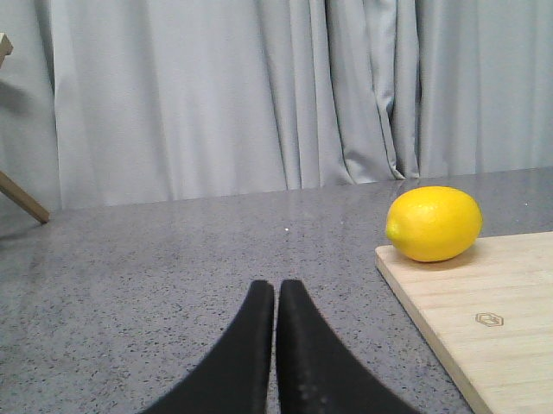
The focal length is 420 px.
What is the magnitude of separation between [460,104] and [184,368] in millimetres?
653

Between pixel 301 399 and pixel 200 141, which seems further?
pixel 200 141

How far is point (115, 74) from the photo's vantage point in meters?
0.666

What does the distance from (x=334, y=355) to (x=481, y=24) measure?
0.799m

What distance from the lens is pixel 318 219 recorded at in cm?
57.0

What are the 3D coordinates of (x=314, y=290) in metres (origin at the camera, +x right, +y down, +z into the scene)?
(0.033, 0.089, 0.378)

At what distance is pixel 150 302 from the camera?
1.256ft

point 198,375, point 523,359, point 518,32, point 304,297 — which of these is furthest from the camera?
point 518,32

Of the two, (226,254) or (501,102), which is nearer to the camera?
(226,254)

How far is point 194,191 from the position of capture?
734 millimetres

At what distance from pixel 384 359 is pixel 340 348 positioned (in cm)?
22.6

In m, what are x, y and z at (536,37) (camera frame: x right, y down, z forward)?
(0.431, -0.253, 0.714)

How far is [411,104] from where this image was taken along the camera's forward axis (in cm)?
70.3

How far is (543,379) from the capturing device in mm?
226

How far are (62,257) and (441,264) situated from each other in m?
0.420

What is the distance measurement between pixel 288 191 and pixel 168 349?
0.436 meters

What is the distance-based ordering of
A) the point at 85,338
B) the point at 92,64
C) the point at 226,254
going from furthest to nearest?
the point at 92,64, the point at 226,254, the point at 85,338

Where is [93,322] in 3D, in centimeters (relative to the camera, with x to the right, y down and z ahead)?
(-15.2, 11.0, 35.7)

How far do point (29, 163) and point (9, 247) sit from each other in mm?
187

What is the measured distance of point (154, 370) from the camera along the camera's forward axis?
0.289 meters

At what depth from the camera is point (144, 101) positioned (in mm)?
686

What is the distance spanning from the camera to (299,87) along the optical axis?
0.689 m

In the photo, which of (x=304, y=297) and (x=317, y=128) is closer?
(x=304, y=297)
